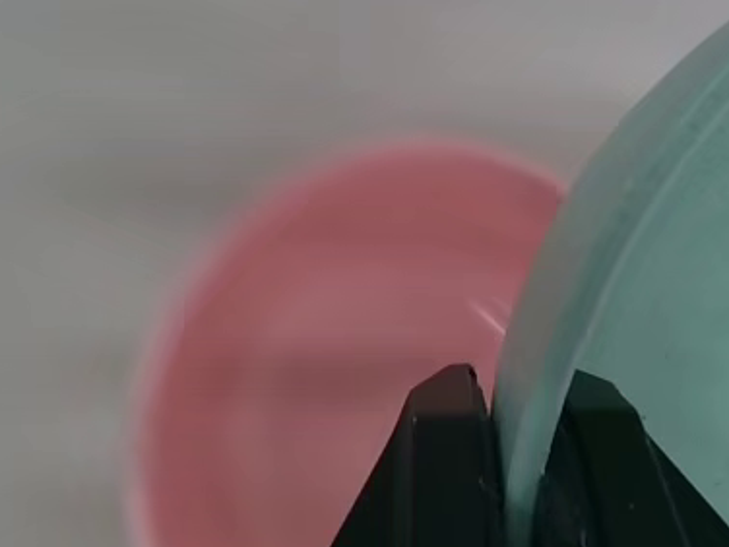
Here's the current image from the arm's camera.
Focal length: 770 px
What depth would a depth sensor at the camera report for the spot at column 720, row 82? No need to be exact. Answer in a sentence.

The spot at column 720, row 82 has a depth from the camera of 62 mm.

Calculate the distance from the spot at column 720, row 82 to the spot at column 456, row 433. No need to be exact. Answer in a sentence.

The segment joining the spot at column 720, row 82 and the spot at column 456, row 433 has a length of 39 mm.

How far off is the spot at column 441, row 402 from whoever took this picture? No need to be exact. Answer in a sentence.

The spot at column 441, row 402 appears at a camera distance of 76 mm.

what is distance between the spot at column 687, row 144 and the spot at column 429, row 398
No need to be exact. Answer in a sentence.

A string stretched from the spot at column 687, row 144 to the spot at column 429, row 398 would measure 35 mm.

